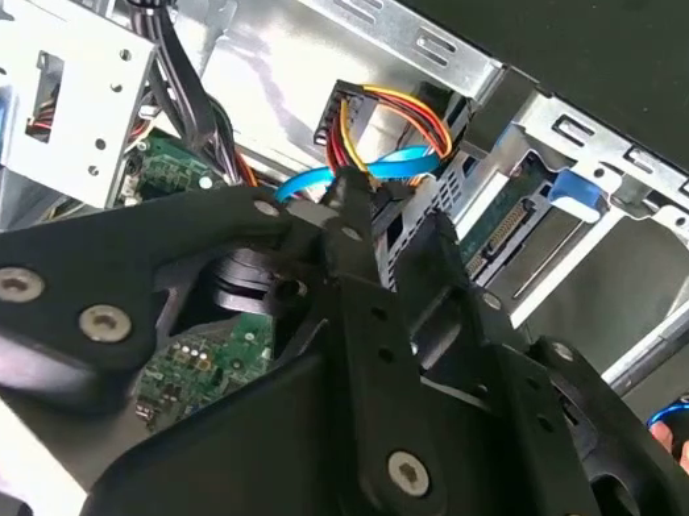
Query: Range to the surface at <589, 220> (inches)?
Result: 6.6
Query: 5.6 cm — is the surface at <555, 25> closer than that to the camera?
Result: no
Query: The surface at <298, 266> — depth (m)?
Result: 0.109
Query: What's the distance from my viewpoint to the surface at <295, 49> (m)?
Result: 0.298
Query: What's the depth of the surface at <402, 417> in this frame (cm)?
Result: 7.2
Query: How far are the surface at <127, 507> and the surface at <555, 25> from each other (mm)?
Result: 132
